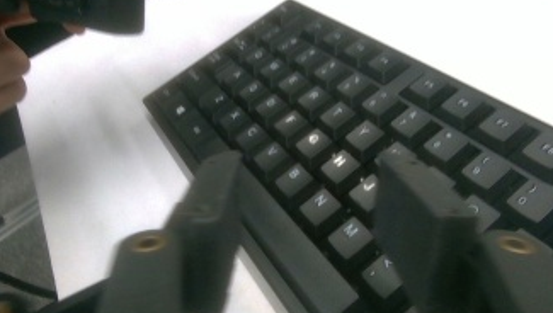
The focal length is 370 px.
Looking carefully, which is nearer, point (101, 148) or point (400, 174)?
point (400, 174)

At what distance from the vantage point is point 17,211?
1183mm

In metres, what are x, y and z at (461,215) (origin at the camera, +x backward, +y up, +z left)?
(-0.069, -0.011, -0.035)

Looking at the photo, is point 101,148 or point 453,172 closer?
point 453,172

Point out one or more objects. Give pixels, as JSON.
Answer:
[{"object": "keyboard", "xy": [390, 155]}]

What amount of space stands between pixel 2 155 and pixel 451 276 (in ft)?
5.00

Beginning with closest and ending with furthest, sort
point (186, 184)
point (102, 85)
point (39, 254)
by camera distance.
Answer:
point (186, 184)
point (102, 85)
point (39, 254)

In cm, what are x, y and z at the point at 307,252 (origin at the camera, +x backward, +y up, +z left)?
(-14.5, -3.8, -1.2)

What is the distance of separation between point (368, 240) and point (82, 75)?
0.931ft

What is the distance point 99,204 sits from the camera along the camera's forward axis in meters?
0.22

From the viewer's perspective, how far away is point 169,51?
0.30 m

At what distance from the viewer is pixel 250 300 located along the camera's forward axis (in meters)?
0.16

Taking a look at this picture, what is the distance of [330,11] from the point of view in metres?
0.28

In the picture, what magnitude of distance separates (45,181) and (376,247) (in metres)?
0.22

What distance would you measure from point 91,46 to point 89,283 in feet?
0.78

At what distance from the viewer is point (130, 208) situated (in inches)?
8.24

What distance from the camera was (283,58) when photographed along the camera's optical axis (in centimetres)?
22.5

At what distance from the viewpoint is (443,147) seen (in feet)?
0.50
